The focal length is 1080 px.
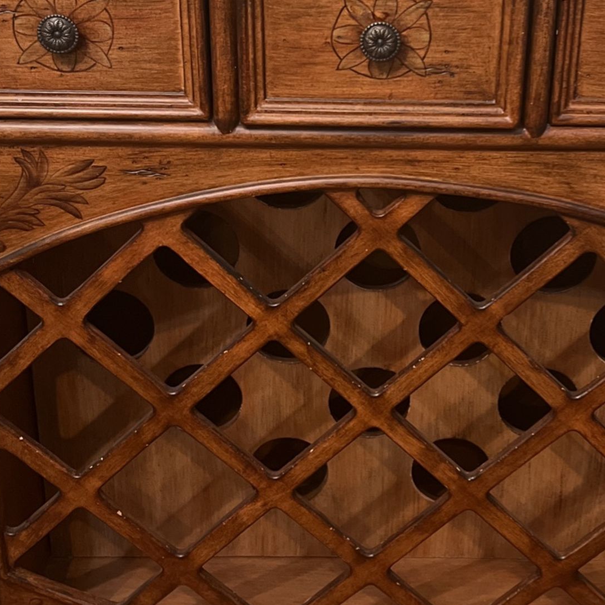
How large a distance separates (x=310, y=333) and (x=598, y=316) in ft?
1.11

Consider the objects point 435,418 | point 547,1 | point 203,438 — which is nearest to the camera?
point 547,1

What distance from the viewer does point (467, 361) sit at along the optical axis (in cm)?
125

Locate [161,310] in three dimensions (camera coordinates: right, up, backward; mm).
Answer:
(-157, -8, -1218)

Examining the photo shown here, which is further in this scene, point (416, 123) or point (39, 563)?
point (39, 563)

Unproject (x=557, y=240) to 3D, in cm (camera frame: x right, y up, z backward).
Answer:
(28, 7, -116)

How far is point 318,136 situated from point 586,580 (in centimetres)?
55

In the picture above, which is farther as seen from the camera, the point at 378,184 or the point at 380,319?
the point at 380,319

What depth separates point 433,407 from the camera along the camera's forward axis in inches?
49.8

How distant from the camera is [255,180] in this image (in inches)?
36.6

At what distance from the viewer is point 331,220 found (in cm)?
117

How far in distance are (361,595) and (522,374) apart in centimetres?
38

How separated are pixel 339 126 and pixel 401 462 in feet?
1.72

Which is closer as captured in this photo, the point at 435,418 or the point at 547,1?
the point at 547,1

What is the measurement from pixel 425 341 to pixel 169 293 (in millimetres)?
302

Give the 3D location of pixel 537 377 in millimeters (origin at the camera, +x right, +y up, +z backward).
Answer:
(220, -70, -1007)

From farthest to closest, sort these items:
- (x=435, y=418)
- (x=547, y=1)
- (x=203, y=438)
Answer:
(x=435, y=418)
(x=203, y=438)
(x=547, y=1)

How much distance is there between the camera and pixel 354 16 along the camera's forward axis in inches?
33.8

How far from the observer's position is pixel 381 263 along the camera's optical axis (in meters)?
1.24

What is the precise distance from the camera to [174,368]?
1250 millimetres

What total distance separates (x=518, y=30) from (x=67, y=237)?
0.43 m

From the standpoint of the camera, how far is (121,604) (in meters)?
1.14

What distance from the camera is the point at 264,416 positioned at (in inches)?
50.2
